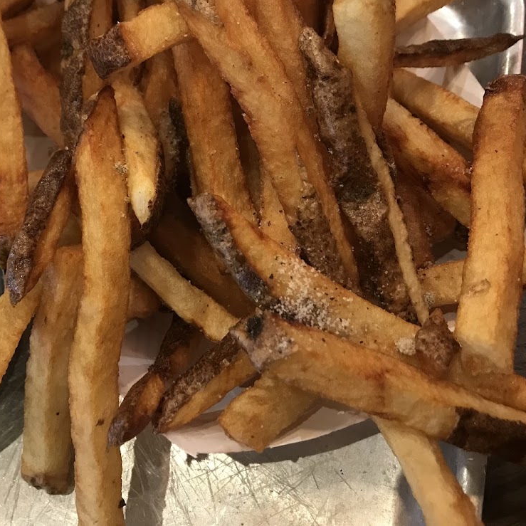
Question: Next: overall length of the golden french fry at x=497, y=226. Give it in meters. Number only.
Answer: 0.062

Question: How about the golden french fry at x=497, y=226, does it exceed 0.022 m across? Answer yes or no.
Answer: no

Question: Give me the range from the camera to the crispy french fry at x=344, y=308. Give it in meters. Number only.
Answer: 0.168

